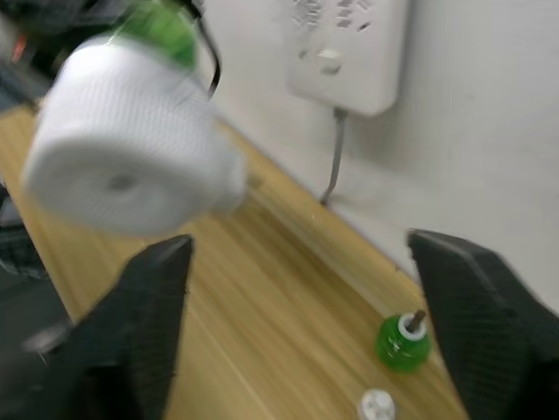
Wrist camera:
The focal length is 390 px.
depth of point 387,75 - 27.1 centimetres
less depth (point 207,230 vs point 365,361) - point 365,361
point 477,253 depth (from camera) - 8.2 centimetres
